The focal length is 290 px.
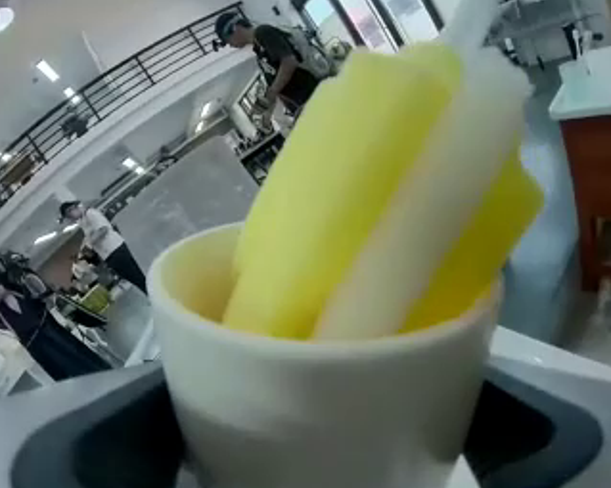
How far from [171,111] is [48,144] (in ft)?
8.13

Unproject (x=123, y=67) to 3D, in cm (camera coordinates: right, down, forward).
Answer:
(-349.4, -325.6, 439.5)

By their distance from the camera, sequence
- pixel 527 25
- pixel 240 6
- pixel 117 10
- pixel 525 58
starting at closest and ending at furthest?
pixel 527 25 → pixel 525 58 → pixel 117 10 → pixel 240 6

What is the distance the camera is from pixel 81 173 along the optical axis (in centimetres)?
457.7

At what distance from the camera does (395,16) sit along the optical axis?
3.37 metres

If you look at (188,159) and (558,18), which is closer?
(188,159)

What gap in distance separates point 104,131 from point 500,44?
614.1 cm

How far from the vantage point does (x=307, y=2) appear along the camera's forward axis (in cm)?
413.1

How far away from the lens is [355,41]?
4175 mm

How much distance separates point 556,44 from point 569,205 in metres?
2.31

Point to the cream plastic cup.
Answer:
[326,427]

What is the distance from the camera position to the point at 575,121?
0.55 m

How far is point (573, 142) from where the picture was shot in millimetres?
596

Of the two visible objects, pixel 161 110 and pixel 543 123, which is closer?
pixel 543 123

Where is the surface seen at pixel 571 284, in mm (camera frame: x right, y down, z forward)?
(1021, 179, 876)

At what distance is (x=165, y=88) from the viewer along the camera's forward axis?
467.7 cm

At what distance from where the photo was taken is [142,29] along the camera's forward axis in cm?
425.8

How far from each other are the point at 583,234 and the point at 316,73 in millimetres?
1563
